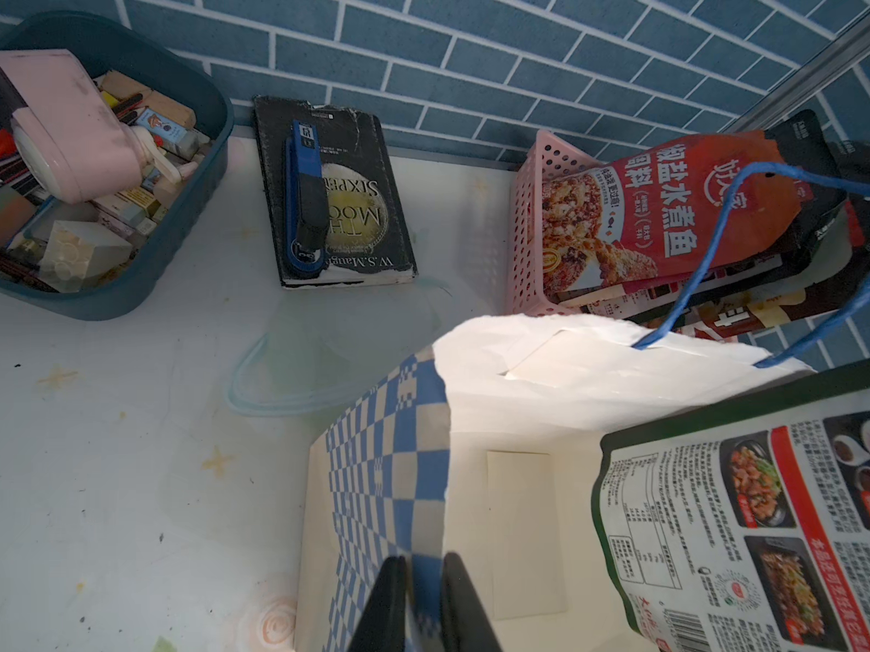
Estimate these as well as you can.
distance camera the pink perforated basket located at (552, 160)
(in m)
0.519 m
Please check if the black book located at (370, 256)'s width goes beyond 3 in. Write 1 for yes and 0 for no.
1
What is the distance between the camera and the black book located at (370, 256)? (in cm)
40.5 cm
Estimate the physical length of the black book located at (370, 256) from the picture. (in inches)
8.3 in
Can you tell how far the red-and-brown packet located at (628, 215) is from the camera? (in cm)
43.1 cm
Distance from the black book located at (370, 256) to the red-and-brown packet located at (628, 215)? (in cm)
30.6 cm
